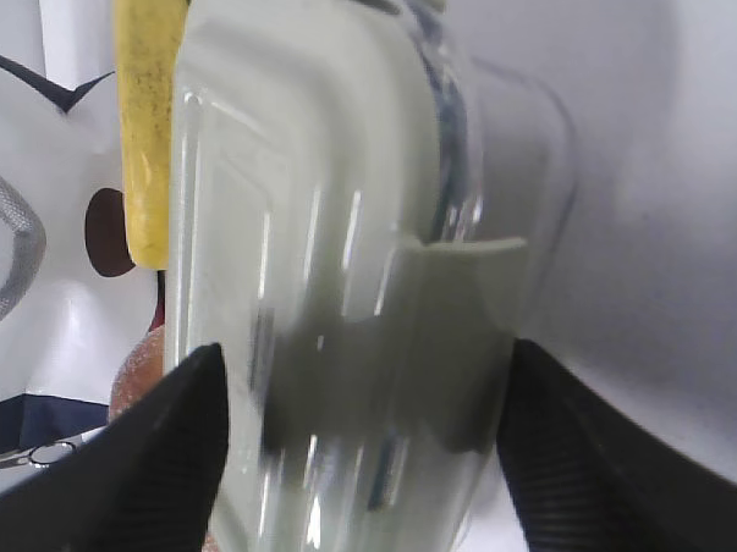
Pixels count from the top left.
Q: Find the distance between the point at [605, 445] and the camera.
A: The camera is separated from the point at [605, 445] by 3.2 inches.
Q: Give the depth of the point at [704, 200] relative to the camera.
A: The picture puts the point at [704, 200] at a depth of 4.5 inches.
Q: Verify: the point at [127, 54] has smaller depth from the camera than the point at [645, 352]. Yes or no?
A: no
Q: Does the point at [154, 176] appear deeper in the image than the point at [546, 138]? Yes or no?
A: yes
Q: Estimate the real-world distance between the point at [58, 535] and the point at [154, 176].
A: The 3D distance between the point at [58, 535] and the point at [154, 176] comes to 10.2 inches.
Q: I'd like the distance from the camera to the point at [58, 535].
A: Relative to the camera, the point at [58, 535] sits at a depth of 2.4 inches.
